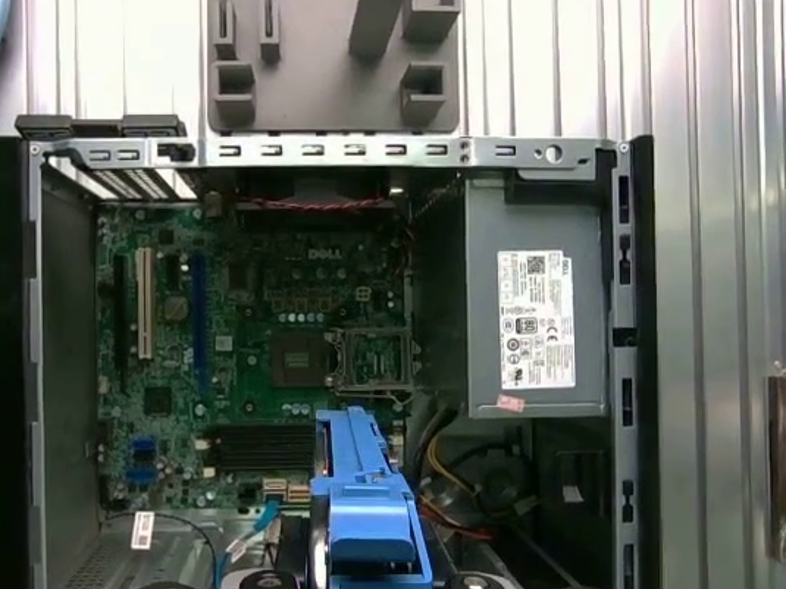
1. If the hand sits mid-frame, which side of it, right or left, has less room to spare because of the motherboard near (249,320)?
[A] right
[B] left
B
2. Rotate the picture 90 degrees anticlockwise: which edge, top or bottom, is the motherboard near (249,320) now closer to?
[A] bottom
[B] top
A
